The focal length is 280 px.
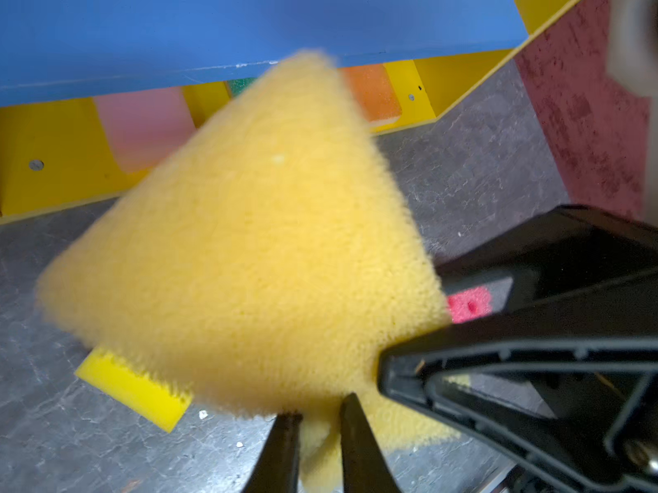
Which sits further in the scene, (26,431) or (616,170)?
(616,170)

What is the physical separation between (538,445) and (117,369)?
0.869 ft

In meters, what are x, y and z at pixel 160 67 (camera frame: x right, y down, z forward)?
(-0.094, -0.093, 0.151)

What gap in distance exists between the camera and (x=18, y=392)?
212 mm

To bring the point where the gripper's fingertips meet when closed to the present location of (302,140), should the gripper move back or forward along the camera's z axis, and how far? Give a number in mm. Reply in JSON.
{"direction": "back", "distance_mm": 17}

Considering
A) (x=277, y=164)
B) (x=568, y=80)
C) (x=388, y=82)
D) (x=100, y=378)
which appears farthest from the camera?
(x=568, y=80)

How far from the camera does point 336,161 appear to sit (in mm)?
81

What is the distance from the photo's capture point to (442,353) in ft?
0.244

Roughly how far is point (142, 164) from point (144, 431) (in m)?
0.221

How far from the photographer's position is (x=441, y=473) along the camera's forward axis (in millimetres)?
327

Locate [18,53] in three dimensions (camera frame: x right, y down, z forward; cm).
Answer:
(-15.1, -8.8, 12.9)

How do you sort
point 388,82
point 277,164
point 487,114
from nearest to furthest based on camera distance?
point 277,164
point 388,82
point 487,114

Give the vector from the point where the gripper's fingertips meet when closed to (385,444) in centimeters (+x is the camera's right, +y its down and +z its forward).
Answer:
(2.3, 1.4, 0.3)

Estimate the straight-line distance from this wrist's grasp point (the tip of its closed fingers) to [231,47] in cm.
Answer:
18.9

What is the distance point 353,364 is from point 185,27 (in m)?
0.194

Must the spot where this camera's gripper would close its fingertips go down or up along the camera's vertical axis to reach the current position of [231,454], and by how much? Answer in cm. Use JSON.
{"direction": "down", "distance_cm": 13.0}

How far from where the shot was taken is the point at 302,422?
0.284 feet

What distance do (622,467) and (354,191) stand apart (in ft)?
0.338

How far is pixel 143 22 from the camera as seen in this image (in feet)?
0.496

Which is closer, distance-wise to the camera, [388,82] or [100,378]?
[100,378]

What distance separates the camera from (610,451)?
8.1 cm

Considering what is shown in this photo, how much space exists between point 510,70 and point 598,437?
60.9 centimetres

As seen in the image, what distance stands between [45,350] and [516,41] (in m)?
0.504

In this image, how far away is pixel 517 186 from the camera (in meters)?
0.462

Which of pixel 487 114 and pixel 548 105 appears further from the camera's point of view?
pixel 548 105

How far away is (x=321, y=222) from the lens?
0.078 m

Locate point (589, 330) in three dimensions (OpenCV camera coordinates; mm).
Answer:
(62, 19, 68)
